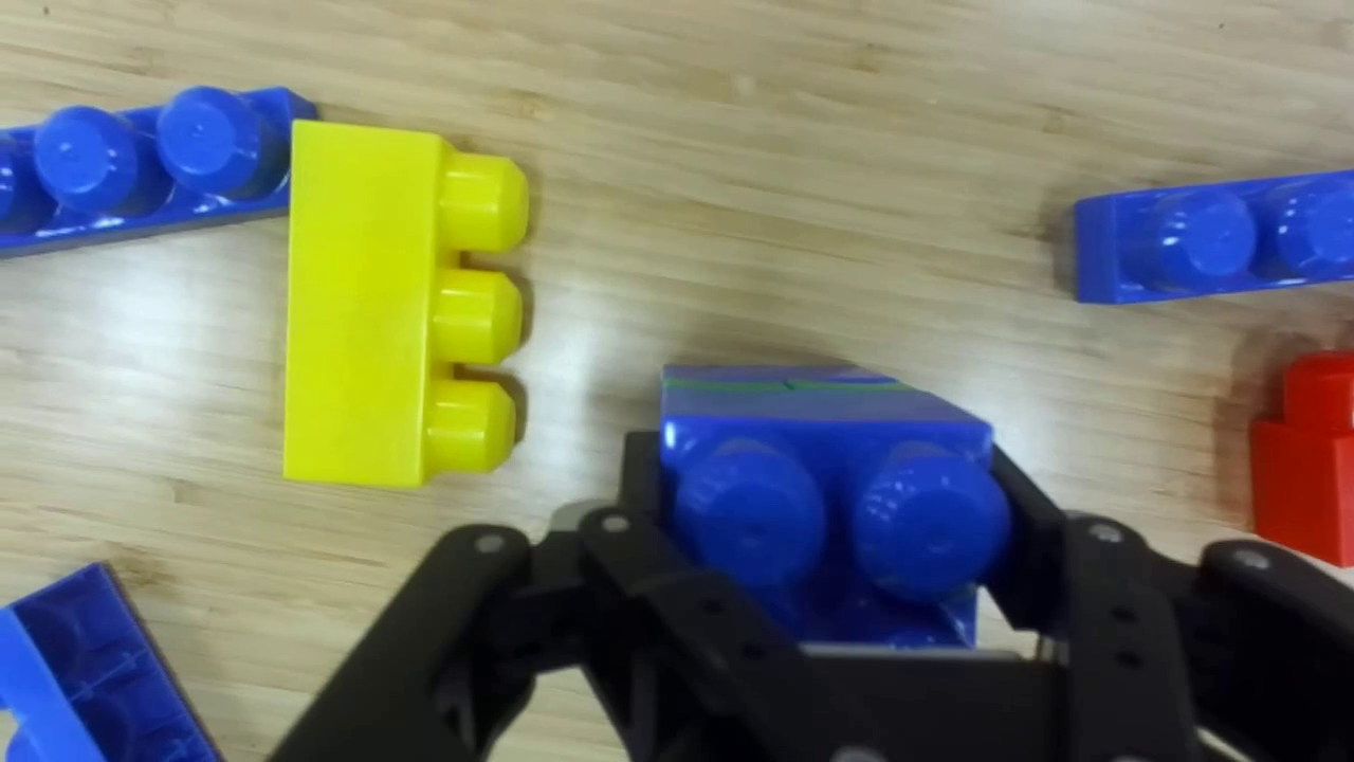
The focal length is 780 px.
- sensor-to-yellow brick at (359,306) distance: 21.1 cm
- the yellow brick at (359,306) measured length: 9.6 cm
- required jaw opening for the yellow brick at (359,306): 6.3 cm
